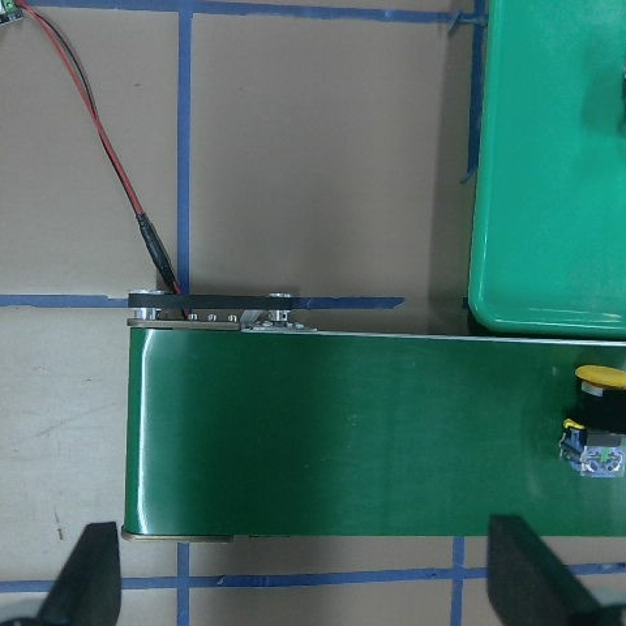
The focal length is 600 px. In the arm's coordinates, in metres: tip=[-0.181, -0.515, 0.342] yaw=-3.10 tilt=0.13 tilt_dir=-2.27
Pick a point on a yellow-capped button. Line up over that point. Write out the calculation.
Yellow-capped button: at (596, 374)
Spot straight below the gripper: (239, 389)
Error right in the picture ≈ 0.266 m
Error up in the picture ≈ 0.003 m
Picture right, in the arm's axes = (cos(yaw), sin(yaw)) = (cos(-3.10), sin(-3.10)) = (-0.999, -0.042)
Picture up, in the arm's axes = (-sin(yaw), cos(yaw)) = (0.042, -0.999)
Move = error right * picture right + error up * picture up = 0.266 * (-0.999, -0.042) + 0.003 * (0.042, -0.999) = (-0.266, -0.014) m
Target = tip + move = (-0.181, -0.515) + (-0.266, -0.014) = (-0.447, -0.529) m
Distance to move = sqrt((-0.266)^2 + (-0.014)^2) = 0.266 m
Already lined up (within 0.02 m)? 0.266 >= 0.02, so no
